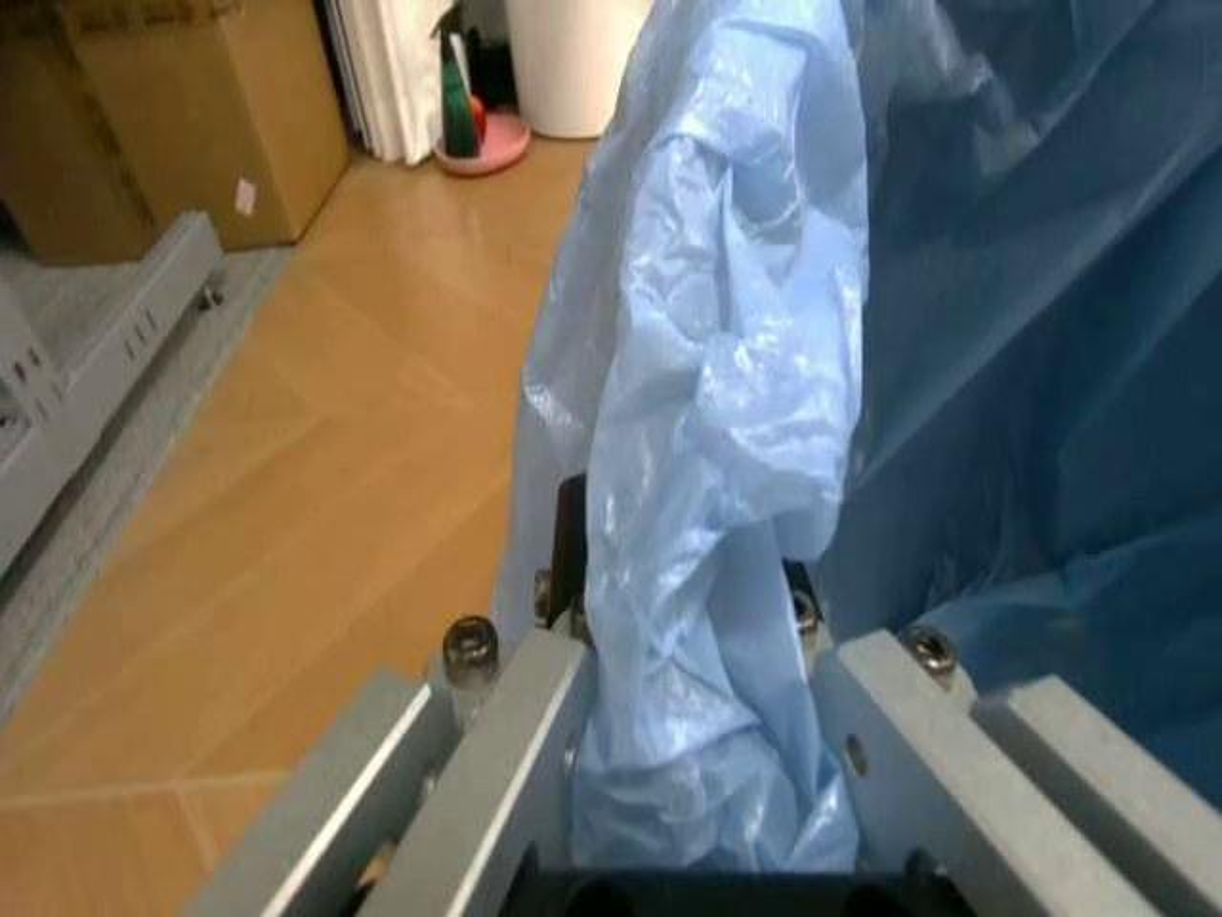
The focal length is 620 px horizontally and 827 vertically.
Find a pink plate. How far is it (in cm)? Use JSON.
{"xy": [506, 138], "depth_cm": 140.1}
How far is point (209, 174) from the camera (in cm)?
113.0
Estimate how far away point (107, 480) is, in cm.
81.4
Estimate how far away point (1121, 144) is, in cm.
14.9
